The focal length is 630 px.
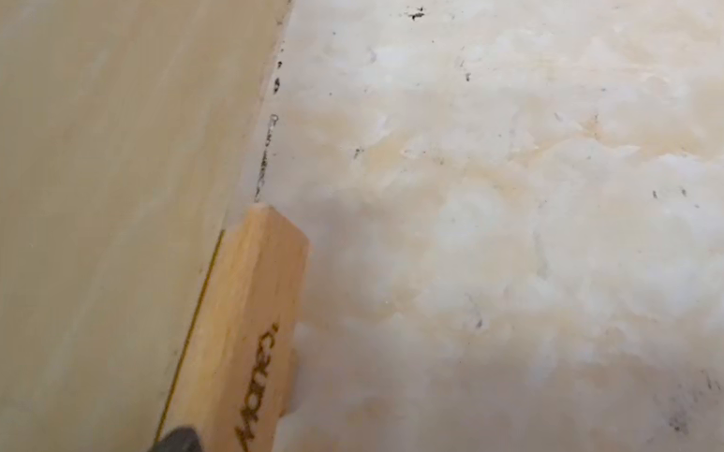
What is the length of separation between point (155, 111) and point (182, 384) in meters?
0.06

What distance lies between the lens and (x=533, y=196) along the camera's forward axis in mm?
222

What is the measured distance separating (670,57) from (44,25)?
0.23 m

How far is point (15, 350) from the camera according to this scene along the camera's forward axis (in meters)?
0.12

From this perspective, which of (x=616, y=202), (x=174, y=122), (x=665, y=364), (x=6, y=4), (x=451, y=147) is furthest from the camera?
(x=451, y=147)

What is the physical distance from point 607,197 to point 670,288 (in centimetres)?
3.8

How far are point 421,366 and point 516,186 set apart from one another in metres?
0.07

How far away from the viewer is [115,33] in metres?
0.15

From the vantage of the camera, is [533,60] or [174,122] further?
[533,60]

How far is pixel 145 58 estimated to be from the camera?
0.16m

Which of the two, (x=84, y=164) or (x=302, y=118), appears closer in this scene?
(x=84, y=164)

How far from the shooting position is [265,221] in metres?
0.16

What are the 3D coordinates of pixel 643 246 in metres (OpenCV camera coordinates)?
(0.096, 0.007, 0.204)

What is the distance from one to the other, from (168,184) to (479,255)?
10.2 centimetres

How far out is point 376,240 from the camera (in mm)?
224

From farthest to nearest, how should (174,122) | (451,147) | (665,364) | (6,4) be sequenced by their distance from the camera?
(451,147) > (665,364) > (174,122) > (6,4)

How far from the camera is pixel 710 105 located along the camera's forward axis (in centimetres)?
23.2

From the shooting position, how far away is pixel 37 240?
131 mm

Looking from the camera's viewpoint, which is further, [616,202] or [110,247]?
[616,202]

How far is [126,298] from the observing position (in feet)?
0.47

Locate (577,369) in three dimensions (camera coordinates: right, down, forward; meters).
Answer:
(0.065, 0.040, 0.188)

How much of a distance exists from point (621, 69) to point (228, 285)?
183mm

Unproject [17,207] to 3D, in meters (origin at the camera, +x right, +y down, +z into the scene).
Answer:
(-0.059, -0.005, 0.129)
